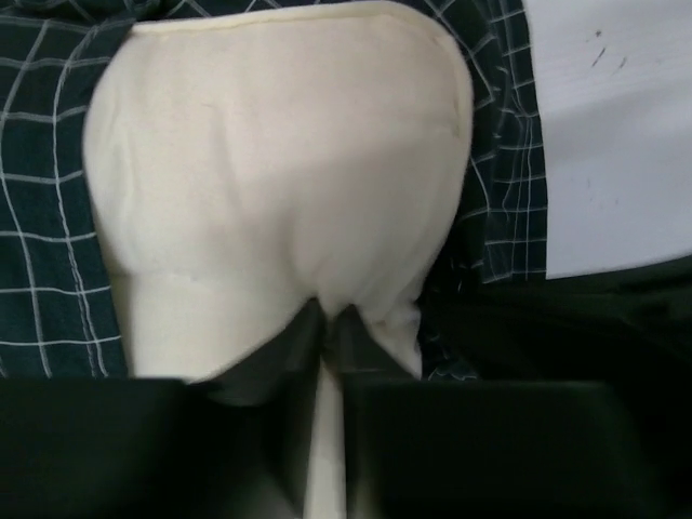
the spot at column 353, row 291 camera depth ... 130 millimeters
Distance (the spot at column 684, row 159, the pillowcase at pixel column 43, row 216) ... 315 millimeters
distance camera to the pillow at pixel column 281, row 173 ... 118 millimeters
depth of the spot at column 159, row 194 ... 121 millimeters
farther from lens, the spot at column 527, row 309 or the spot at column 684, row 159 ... the spot at column 684, row 159
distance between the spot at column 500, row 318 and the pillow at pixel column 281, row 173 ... 79 millimeters
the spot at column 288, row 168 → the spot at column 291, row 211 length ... 12 millimeters
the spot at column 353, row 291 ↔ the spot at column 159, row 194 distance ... 63 millimeters
